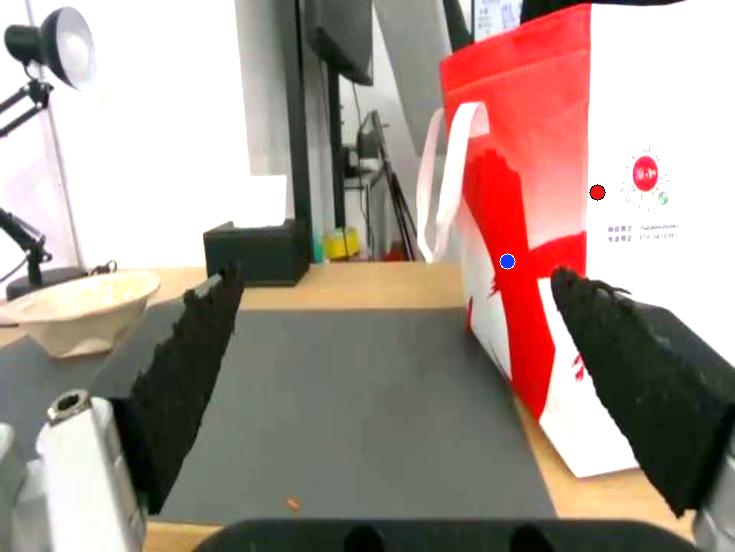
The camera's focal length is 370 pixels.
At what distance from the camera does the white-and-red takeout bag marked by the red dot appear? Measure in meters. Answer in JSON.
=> {"estimate_m": 0.293}
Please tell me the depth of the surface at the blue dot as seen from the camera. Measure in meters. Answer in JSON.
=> {"estimate_m": 0.351}
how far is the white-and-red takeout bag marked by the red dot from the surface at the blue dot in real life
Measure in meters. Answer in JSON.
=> {"estimate_m": 0.086}
